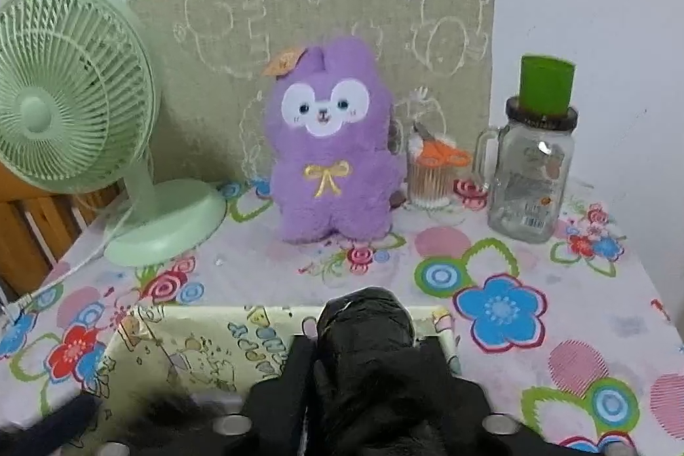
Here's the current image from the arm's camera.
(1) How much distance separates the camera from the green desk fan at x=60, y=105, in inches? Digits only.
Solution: 10.0
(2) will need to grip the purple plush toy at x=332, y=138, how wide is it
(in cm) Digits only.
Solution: 12.7
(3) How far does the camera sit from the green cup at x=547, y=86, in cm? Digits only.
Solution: 31.8
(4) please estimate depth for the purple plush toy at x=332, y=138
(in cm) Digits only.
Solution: 38.7
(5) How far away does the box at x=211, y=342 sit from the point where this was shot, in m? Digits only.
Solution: 0.230
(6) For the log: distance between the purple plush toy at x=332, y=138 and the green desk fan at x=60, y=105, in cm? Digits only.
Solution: 26.2
